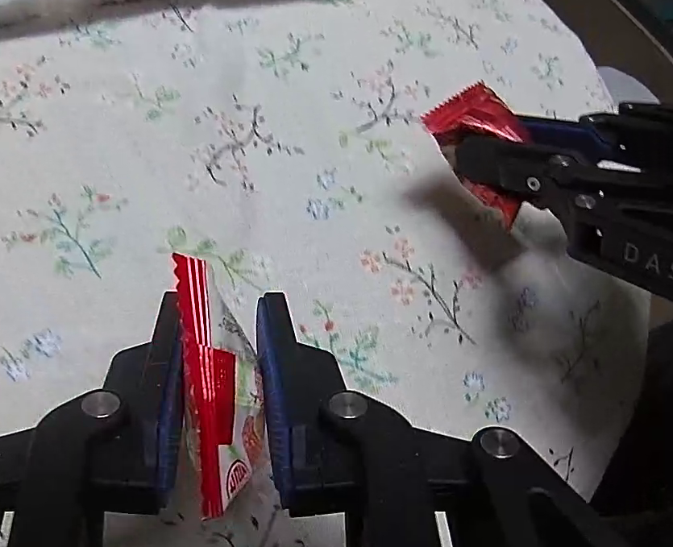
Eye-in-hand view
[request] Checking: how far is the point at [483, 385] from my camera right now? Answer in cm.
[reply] 19.0cm
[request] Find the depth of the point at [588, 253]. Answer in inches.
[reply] 5.7in
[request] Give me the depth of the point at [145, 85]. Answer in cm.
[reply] 21.4cm
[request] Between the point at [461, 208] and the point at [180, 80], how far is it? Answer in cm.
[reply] 14.8cm
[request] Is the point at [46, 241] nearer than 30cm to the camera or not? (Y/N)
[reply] Y
